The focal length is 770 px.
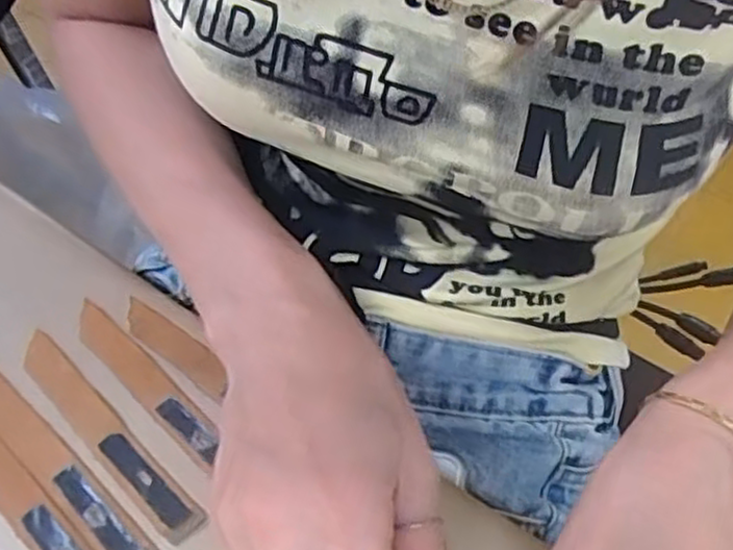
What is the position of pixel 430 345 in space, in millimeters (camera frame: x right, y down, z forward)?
(33, 35, 379)

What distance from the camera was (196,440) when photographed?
0.324 meters

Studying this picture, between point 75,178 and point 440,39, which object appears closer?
point 440,39

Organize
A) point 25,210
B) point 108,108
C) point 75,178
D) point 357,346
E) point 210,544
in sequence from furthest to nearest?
point 75,178 → point 25,210 → point 108,108 → point 210,544 → point 357,346

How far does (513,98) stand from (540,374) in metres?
0.184

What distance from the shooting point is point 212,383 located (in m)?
0.340

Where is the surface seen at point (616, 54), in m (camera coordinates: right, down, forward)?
(0.074, -0.064, 0.223)

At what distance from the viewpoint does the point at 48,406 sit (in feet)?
1.108

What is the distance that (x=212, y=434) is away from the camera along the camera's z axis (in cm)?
32.6

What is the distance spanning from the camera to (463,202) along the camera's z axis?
0.913 feet

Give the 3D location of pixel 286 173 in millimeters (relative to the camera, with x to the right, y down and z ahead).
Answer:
(-37, -48, 371)

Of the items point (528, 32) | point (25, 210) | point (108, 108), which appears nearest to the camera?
point (528, 32)

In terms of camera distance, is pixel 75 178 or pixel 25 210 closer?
pixel 25 210

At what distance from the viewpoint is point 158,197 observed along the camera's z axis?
32.8 cm

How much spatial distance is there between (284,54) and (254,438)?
0.124 m

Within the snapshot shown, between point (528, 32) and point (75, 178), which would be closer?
point (528, 32)

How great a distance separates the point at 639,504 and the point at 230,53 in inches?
7.67

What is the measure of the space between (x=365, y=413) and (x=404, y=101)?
0.101 metres

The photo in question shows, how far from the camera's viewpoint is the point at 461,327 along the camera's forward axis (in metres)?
0.375

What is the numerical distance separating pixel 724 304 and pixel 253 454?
1.107 feet

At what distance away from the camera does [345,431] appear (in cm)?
23.6

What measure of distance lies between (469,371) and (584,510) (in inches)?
5.82

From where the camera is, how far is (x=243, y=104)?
276 mm
